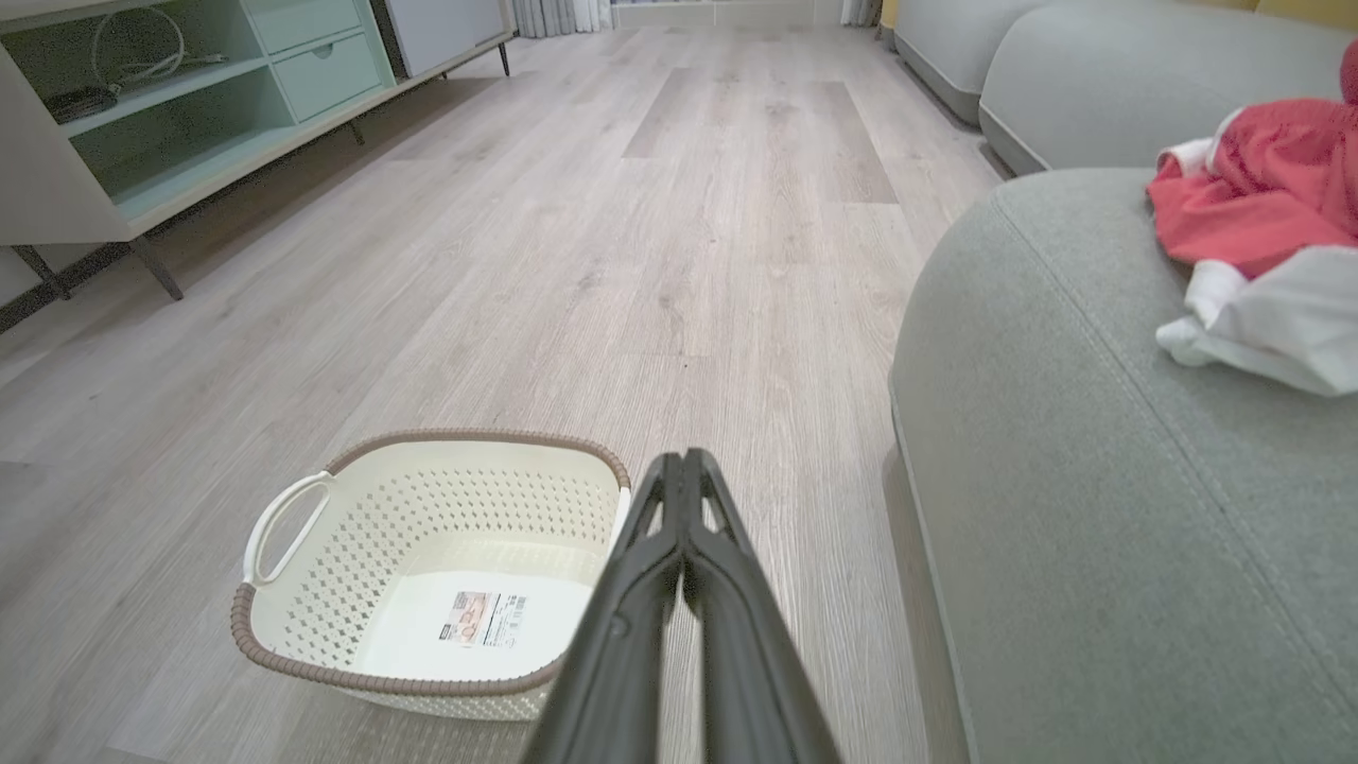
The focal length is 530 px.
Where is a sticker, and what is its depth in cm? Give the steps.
Location: (483, 624)
Endpoints: (448, 616), (520, 623)
Apparent size = sqrt((520 - 448)^2 + (623 - 616)^2) = 72 px
Actual size ≈ 7.6 cm
Depth = focal length * actual size / apparent size = 530 * 7.6 / 72 = 55.9 cm
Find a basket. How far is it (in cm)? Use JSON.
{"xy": [417, 603], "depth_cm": 54.6}
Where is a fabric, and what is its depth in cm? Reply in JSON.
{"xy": [1133, 484], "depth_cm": 23.8}
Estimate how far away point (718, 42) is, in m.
2.948
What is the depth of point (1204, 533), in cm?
20.5
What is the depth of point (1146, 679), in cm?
21.2
